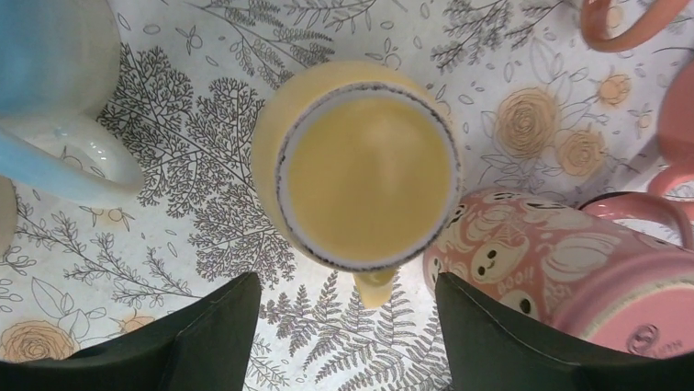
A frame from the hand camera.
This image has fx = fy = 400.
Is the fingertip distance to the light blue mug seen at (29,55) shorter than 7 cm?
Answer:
no
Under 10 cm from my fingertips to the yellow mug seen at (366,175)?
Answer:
yes
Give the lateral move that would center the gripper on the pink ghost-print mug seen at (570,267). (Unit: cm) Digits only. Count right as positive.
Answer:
7.6
